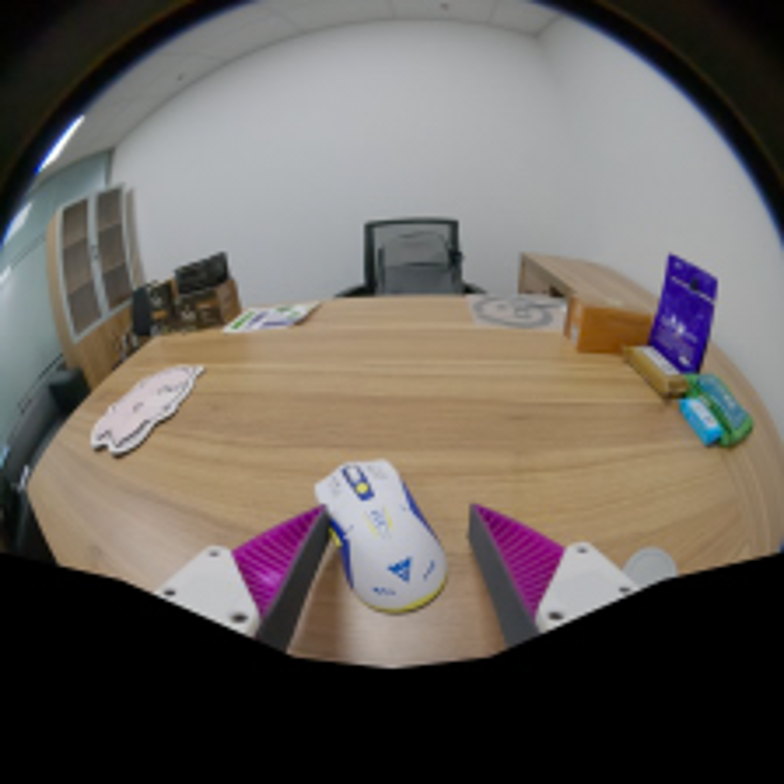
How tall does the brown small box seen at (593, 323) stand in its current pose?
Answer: 74 millimetres.
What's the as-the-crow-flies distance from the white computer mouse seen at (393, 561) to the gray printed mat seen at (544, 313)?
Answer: 540 millimetres.
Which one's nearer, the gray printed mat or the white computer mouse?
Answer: The white computer mouse.
